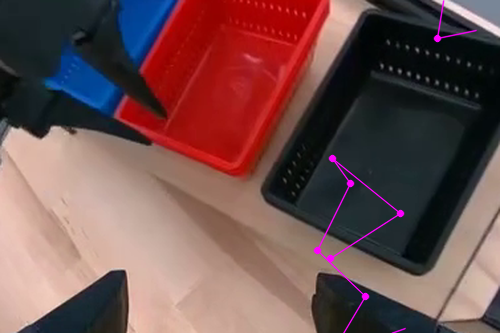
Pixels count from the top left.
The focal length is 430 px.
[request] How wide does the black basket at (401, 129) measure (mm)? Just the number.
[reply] 117
